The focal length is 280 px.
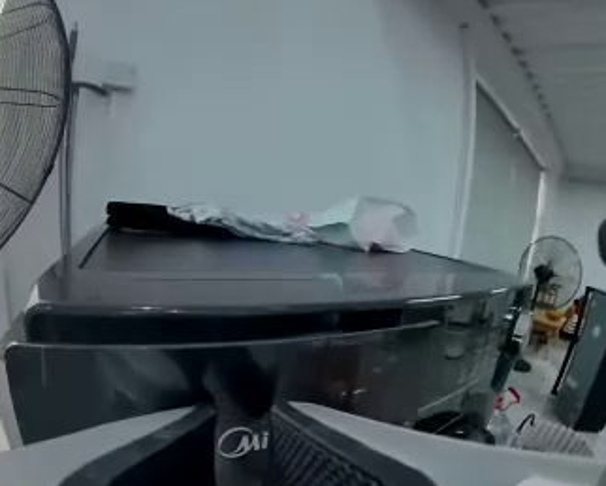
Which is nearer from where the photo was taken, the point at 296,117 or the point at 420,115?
the point at 296,117

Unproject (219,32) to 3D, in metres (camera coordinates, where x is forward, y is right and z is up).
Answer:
(0.779, -0.240, 0.681)

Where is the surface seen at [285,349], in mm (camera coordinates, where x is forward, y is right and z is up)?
(115, -7, -45)

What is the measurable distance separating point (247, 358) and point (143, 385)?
0.145 ft

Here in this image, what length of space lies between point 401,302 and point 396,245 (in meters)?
0.35

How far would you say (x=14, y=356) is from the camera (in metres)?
0.07

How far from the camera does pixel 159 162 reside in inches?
29.07

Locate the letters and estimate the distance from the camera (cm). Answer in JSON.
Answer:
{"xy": [241, 439], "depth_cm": 10.5}

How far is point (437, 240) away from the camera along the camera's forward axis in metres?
1.77

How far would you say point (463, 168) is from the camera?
6.139ft

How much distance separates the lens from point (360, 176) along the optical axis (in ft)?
4.08

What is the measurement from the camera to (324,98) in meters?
1.07

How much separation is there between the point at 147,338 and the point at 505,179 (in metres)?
3.71

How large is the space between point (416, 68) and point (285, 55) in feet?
2.91

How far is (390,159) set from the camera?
4.460 ft

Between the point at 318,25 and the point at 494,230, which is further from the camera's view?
the point at 494,230

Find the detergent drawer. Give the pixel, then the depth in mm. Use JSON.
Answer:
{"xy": [102, 364], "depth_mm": 88}

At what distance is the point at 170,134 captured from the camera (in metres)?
0.74

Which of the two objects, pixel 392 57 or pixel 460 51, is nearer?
pixel 392 57
